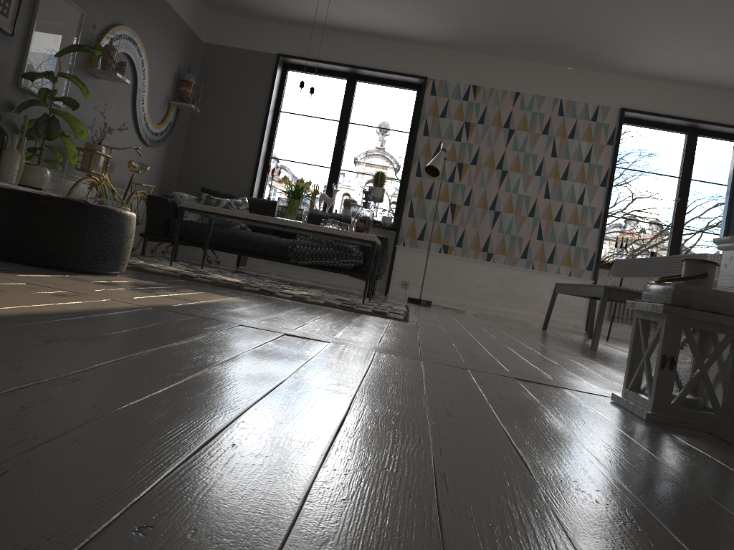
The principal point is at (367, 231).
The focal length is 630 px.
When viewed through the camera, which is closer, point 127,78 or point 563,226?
point 127,78

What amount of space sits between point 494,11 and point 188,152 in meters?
3.90

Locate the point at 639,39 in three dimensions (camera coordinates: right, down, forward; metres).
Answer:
(2.72, -1.91, 6.32)

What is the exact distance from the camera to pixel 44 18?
4651 mm

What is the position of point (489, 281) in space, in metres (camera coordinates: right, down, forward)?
(1.42, 0.58, 7.31)

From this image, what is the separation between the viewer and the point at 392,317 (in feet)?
12.4

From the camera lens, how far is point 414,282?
24.2ft

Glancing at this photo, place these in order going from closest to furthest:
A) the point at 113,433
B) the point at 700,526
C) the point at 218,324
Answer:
the point at 113,433, the point at 700,526, the point at 218,324

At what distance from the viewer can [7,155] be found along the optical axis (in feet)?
13.7

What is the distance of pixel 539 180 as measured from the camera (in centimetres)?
736

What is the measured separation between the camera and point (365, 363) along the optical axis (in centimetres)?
183

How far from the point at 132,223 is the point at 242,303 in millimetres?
768

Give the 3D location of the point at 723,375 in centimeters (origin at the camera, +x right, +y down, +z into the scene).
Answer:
(100, 40, 177)

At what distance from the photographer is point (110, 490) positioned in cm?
65

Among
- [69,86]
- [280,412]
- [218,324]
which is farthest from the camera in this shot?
[69,86]

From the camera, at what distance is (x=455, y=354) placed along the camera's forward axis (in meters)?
2.49

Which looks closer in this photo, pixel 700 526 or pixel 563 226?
pixel 700 526

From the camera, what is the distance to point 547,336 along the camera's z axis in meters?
5.02

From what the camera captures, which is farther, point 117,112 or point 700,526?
point 117,112

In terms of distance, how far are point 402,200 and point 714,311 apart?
226 inches

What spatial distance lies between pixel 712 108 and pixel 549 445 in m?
7.29

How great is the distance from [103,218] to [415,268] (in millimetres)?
4721

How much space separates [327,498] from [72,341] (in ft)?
2.81
